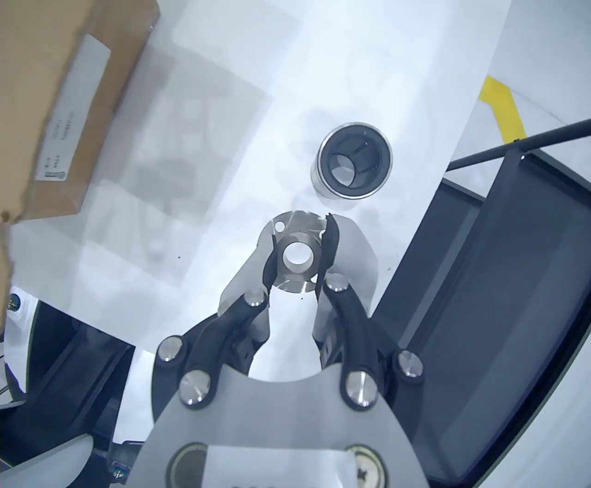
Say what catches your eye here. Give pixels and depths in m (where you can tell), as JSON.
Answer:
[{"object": "box", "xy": [55, 106], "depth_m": 0.160}, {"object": "short metal cylinder bearing", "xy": [352, 160]}]

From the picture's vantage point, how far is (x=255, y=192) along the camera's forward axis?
22.9 cm

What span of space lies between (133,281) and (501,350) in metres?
0.727

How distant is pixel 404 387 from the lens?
6.4cm

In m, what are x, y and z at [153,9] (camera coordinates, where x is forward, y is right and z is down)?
(0.189, -0.130, -0.220)

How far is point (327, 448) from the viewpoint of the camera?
0.048m

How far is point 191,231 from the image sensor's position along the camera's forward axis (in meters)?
0.239

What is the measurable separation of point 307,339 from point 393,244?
0.143m

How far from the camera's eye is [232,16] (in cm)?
20.0

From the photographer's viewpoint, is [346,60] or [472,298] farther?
[472,298]

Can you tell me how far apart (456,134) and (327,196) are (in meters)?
0.148

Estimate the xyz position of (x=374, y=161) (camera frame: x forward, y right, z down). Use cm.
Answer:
(16.2, 6.4, -5.6)

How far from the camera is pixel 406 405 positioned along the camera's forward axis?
0.062 m

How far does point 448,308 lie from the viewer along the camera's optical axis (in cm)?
45.3

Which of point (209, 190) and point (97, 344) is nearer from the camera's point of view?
point (209, 190)

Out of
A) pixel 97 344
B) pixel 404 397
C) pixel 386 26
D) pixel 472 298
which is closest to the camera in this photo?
pixel 404 397

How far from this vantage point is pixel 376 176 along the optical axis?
15.9cm

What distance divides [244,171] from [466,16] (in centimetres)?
27.4
